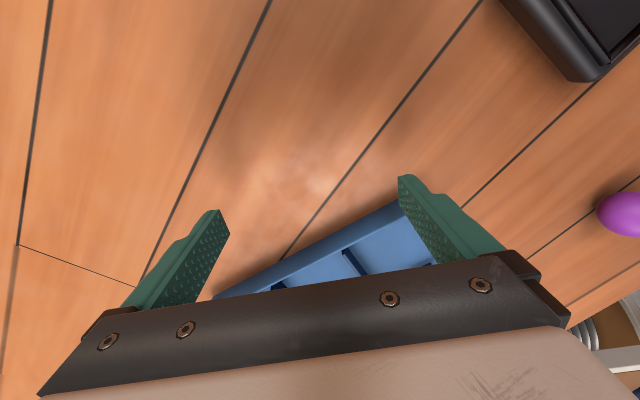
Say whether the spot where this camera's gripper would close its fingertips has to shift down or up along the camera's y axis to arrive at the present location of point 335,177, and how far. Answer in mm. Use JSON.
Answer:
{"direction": "up", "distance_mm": 22}

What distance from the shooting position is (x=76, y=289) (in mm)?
236

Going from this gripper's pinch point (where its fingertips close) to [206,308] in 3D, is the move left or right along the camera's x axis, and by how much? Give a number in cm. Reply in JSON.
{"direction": "left", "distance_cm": 2.4}

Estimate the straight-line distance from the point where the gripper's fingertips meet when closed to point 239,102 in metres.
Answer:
0.08

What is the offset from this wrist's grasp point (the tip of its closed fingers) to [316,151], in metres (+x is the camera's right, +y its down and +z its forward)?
(0.004, -0.040, 0.026)

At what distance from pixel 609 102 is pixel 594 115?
1.1 centimetres

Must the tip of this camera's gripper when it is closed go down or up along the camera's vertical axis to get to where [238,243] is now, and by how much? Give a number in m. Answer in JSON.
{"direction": "down", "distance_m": 0.035}

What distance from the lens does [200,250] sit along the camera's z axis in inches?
4.81

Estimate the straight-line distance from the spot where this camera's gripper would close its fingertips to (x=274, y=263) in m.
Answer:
0.10

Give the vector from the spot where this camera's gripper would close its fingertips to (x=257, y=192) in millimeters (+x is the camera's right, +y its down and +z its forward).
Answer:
(-43, -10, 40)

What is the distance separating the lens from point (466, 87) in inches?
6.34

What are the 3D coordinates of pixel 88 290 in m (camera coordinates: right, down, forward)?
(-0.228, 0.089, 0.237)

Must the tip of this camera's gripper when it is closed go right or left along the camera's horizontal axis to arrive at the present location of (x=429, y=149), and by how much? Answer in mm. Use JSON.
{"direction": "right", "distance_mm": 88}

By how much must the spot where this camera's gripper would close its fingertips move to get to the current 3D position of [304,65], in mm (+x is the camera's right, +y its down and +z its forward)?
(-3, -89, 0)

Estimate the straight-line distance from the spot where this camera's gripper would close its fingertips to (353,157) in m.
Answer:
0.06

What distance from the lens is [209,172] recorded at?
0.603ft

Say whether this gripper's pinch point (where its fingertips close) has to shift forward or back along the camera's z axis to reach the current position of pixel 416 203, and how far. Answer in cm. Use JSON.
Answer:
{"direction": "back", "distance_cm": 3.4}

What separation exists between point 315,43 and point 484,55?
10.7 cm

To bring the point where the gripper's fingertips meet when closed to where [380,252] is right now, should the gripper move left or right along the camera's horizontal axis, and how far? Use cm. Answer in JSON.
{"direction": "right", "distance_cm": 6.2}

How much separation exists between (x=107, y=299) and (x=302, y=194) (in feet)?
0.76
